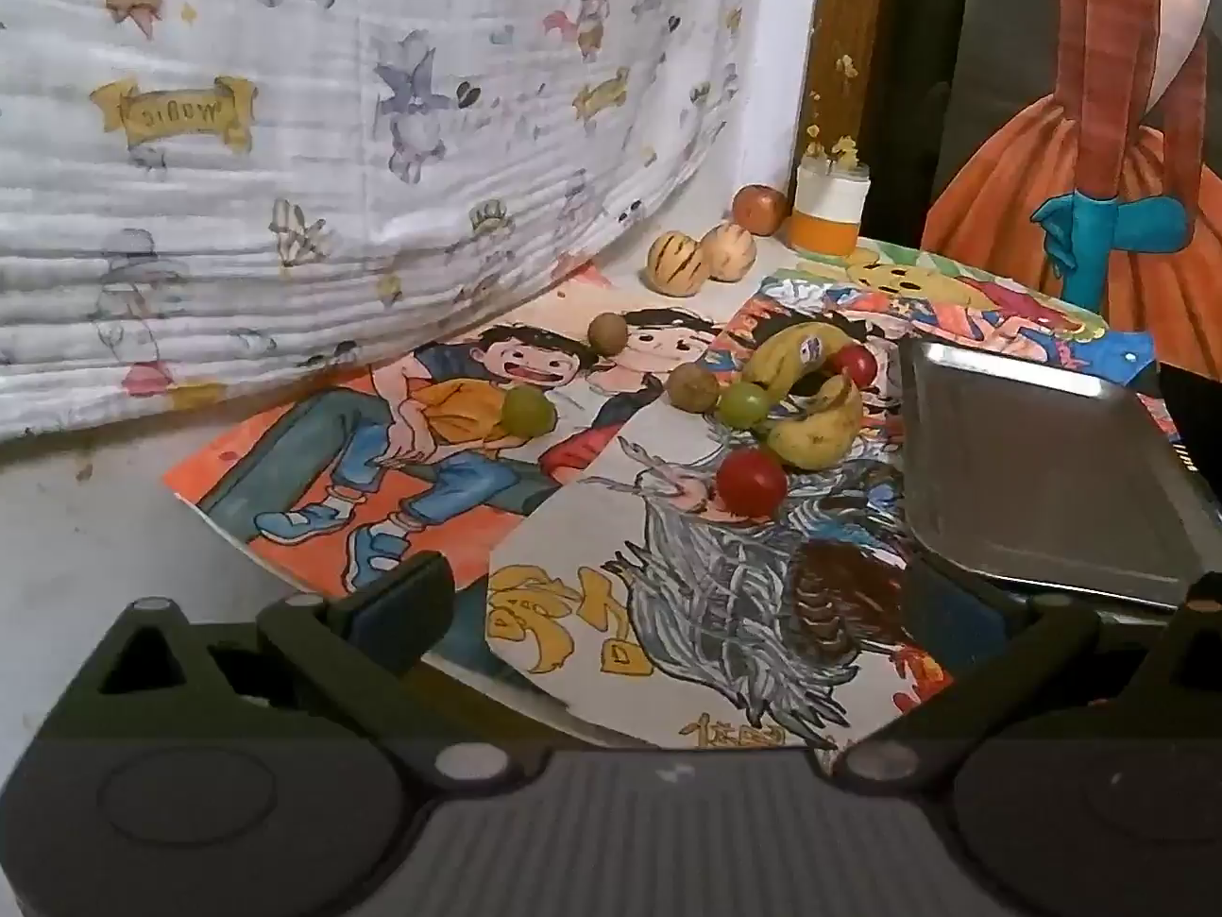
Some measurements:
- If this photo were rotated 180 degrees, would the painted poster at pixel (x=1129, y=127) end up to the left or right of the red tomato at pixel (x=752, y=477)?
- left
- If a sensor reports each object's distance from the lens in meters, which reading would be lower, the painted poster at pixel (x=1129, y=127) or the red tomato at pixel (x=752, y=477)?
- the red tomato
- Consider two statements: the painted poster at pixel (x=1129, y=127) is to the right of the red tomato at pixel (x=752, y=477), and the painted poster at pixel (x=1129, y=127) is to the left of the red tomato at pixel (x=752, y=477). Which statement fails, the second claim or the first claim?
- the second claim
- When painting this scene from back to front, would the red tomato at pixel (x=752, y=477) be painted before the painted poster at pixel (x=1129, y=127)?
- no
